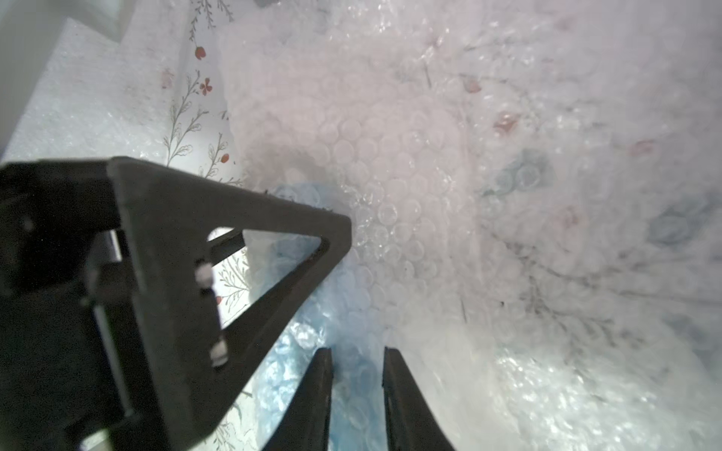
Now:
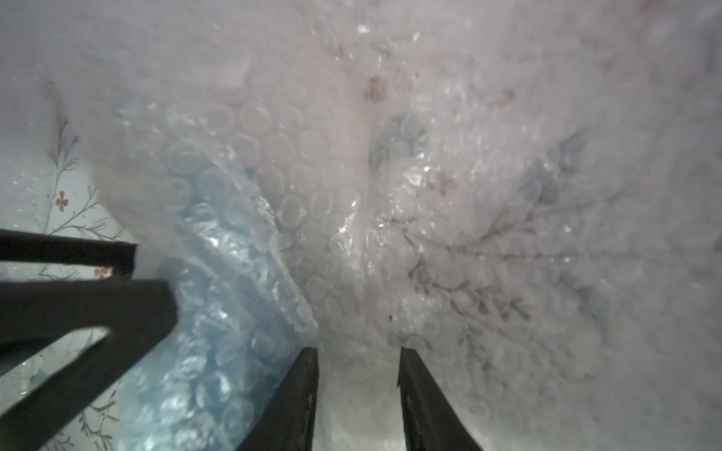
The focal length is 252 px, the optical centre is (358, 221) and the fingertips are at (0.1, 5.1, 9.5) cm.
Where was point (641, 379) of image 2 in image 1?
out of view
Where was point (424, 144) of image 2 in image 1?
[546, 183]
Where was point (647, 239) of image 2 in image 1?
out of view
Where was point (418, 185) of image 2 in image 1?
[537, 218]
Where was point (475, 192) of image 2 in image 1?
[597, 232]
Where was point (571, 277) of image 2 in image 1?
[686, 320]
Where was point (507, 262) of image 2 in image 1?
[623, 297]
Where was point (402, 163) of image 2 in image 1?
[521, 197]
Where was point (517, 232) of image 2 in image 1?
[638, 273]
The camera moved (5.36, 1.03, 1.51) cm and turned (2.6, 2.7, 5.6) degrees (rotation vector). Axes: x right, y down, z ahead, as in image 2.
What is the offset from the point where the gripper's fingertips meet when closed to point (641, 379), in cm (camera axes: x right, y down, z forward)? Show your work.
Same point in image 1: out of view, so can't triangulate
Depth by eye ≈ 8.4 cm
Right of the camera ≈ 9.5 cm
Down from the camera ≈ 5.0 cm
Offset = (right, down, depth) − fingertips = (9.5, 5.0, 8.4) − (0.1, 5.1, 9.5) = (9.4, -0.1, -1.1) cm
Would closing now pinch that exact spot? no
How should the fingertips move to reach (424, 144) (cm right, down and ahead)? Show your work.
Same point in image 1: (546, 183)
Lens distortion: small
Without the rotation = (546, 183) rotated by (-2.6, -2.7, -5.6) degrees = (523, 179)
Disparity in x = 523 − 424 = 99 px
Pixels from centre = 523 − 358 = 165 px
Depth = (focal length × move right − pixels from centre × move ahead) ÷ disparity = (252 × 5.36 − 165 × 1.51) ÷ 99 = (1350.72 − 249.15) ÷ 99 = 1101.57 ÷ 99 = 11.1 cm
Right of the camera ≈ 2.9 cm
Down from the camera ≈ -3.2 cm
Offset = (right, down, depth) − fingertips = (2.9, -3.2, 11.1) − (0.1, 5.1, 9.5) = (2.8, -8.3, 1.6) cm
Would closing now pinch that exact spot? no
